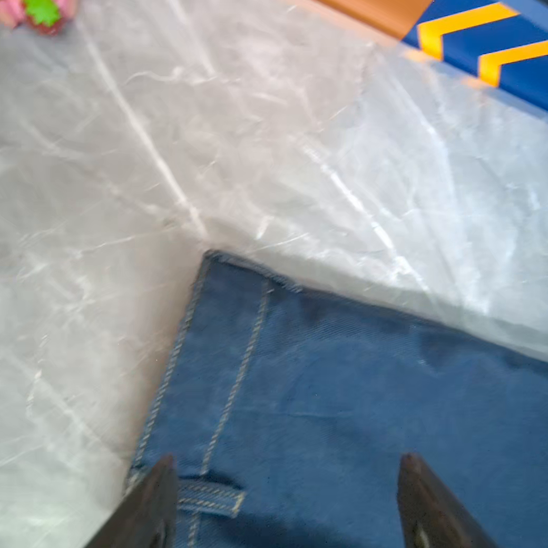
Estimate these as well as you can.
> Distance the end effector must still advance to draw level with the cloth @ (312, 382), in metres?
Looks like 0.098 m.
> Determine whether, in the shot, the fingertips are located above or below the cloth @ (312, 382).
In the shot, the fingertips are below the cloth @ (312, 382).
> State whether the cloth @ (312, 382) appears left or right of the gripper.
Right, I think.
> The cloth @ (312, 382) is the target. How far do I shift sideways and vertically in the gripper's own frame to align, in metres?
It's 0.015 m to the right and 0.060 m down in the gripper's frame.
